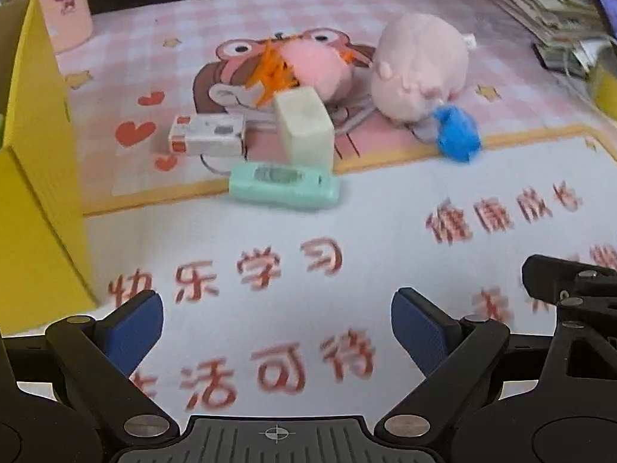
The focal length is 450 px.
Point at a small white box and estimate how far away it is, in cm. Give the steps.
Position in the image: (207, 135)
Opposite edges: (168, 135), (244, 137)
Apparent size = sqrt((244 - 168)**2 + (137 - 135)**2) = 76 px
Actual size ~ 5.4 cm
Distance from the camera = focal length * actual size / apparent size = 450 * 5.4 / 76 = 32.0 cm
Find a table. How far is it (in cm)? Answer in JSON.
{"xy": [337, 207], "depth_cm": 27.7}
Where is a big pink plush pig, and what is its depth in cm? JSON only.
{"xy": [420, 64], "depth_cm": 29.8}
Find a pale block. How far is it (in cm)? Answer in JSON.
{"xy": [304, 130], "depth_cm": 27.1}
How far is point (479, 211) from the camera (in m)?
0.27
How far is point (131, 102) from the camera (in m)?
0.37
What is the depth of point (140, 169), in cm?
30.4
